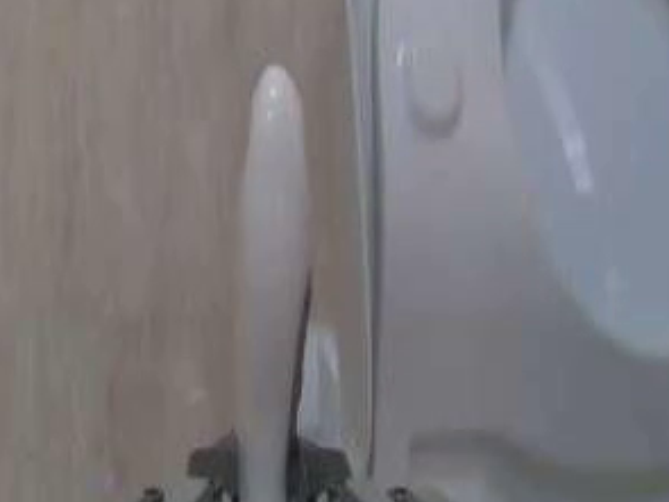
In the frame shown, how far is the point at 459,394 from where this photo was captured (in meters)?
0.426

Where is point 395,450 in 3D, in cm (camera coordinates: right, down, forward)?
(3.3, 8.5, 42.5)

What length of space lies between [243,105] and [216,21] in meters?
0.072

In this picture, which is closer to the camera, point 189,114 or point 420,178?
point 420,178

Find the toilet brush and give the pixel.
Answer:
(273,232)

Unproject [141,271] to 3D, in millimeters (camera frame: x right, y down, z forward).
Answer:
(-193, 16, 713)

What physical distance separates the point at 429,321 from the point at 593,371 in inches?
4.16

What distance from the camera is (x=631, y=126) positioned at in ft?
1.840

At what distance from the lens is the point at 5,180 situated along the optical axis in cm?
68.6

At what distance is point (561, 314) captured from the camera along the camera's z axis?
440 millimetres

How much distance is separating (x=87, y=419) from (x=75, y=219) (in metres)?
0.147

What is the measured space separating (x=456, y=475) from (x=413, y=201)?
0.409ft

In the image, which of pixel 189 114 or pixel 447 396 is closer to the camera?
pixel 447 396

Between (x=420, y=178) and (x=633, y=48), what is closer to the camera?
(x=420, y=178)

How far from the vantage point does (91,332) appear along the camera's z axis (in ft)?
2.279

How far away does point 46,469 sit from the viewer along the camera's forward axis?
0.672m

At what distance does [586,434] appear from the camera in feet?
1.529

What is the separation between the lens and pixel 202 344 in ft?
2.367
